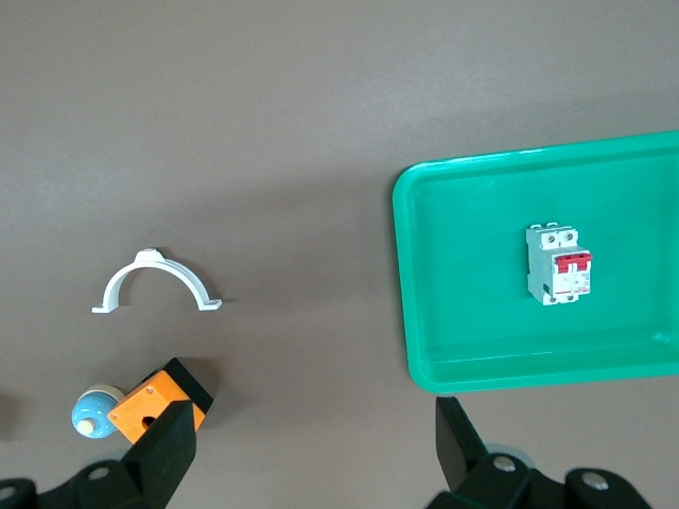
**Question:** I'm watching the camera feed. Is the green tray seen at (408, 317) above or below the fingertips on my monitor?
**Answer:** above

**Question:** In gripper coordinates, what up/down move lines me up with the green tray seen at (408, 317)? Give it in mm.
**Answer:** 41 mm down

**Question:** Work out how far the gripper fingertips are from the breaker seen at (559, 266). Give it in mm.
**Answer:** 316 mm

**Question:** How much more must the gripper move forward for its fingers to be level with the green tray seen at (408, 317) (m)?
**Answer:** 0.285 m

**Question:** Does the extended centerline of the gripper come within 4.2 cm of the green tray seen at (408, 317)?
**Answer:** no

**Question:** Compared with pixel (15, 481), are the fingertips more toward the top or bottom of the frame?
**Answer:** top

